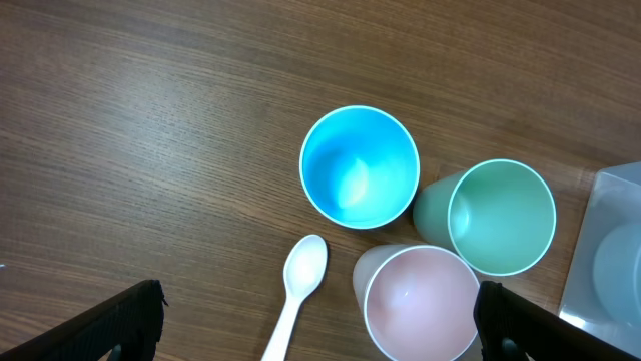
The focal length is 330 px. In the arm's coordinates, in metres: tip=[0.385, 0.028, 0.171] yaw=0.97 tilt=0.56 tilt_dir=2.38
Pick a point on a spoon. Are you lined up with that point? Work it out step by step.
Spoon: at (305, 262)
Where the gripper would land: (297, 242)
Gap right in the picture ≈ 0.007 m
Gap up in the picture ≈ -0.016 m
Picture right, in the arm's axes = (cos(yaw), sin(yaw)) = (cos(0.97), sin(0.97)) = (0.565, 0.825)
Picture up, in the arm's axes = (-sin(yaw), cos(yaw)) = (-0.825, 0.565)
Move = gap right × picture right + gap up × picture up = 0.007 × (0.565, 0.825) + (-0.016) × (-0.825, 0.565) = (0.017, -0.003) m
Goal = tip + move = (0.385, 0.028) + (0.017, -0.003) = (0.402, 0.025) m
Distance to move = √(0.017² + (-0.003)²) = 0.017 m
Lined up (within 0.02 m)? 0.017 < 0.02, so yes
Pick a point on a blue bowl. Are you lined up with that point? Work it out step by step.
Blue bowl: at (359, 154)
Where the gripper would land: (297, 242)
Gap right in the picture ≈ 0.051 m
Gap up in the picture ≈ 0.075 m
Picture right, in the arm's axes = (cos(yaw), sin(yaw)) = (cos(0.97), sin(0.97)) = (0.565, 0.825)
Picture up, in the arm's axes = (-sin(yaw), cos(yaw)) = (-0.825, 0.565)
Move = gap right × picture right + gap up × picture up = 0.051 × (0.565, 0.825) + 0.075 × (-0.825, 0.565) = (-0.033, 0.084) m
Goal = tip + move = (0.385, 0.028) + (-0.033, 0.084) = (0.352, 0.112) m
Distance to move = √((-0.033)² + 0.084²) = 0.090 m
Lined up (within 0.02 m)? 0.090 ≥ 0.02, so no
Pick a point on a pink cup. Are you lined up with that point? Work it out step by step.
Pink cup: at (415, 281)
Where the gripper would land: (297, 242)
Gap right in the picture ≈ 0.091 m
Gap up in the picture ≈ -0.028 m
Picture right, in the arm's axes = (cos(yaw), sin(yaw)) = (cos(0.97), sin(0.97)) = (0.565, 0.825)
Picture up, in the arm's axes = (-sin(yaw), cos(yaw)) = (-0.825, 0.565)
Move = gap right × picture right + gap up × picture up = 0.091 × (0.565, 0.825) + (-0.028) × (-0.825, 0.565) = (0.075, 0.059) m
Goal = tip + move = (0.385, 0.028) + (0.075, 0.059) = (0.460, 0.087) m
Distance to move = √(0.075² + 0.059²) = 0.095 m
Lined up (within 0.02 m)? 0.095 ≥ 0.02, so no
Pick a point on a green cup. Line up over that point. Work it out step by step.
Green cup: at (484, 211)
Where the gripper would land: (297, 242)
Gap right in the picture ≈ 0.158 m
Gap up in the picture ≈ 0.028 m
Picture right, in the arm's axes = (cos(yaw), sin(yaw)) = (cos(0.97), sin(0.97)) = (0.565, 0.825)
Picture up, in the arm's axes = (-sin(yaw), cos(yaw)) = (-0.825, 0.565)
Move = gap right × picture right + gap up × picture up = 0.158 × (0.565, 0.825) + 0.028 × (-0.825, 0.565) = (0.066, 0.146) m
Goal = tip + move = (0.385, 0.028) + (0.066, 0.146) = (0.451, 0.174) m
Distance to move = √(0.066² + 0.146²) = 0.160 m
Lined up already (within 0.02 m)? 0.160 ≥ 0.02, so no
